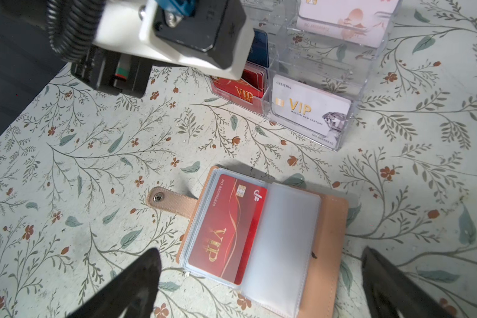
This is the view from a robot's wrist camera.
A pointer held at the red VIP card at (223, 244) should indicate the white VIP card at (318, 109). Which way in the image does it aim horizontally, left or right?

right

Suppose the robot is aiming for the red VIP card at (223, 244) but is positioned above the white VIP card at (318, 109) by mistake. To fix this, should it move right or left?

left

